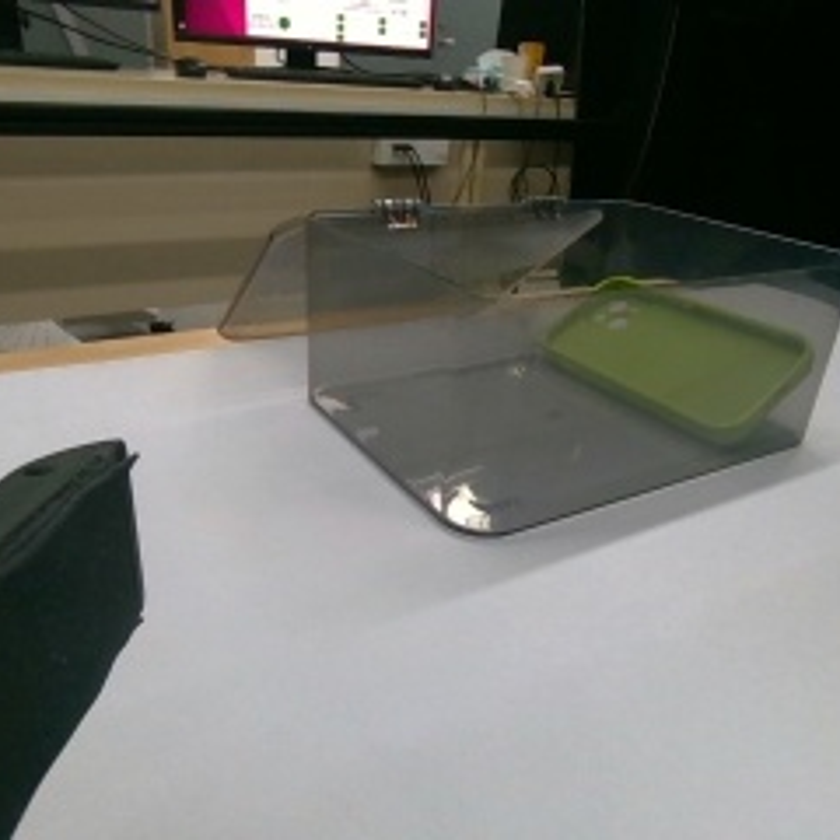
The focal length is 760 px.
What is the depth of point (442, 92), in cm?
157.6
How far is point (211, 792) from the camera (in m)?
0.189
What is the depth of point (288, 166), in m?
1.503
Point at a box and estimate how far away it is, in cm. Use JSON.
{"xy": [568, 348], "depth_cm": 27.8}
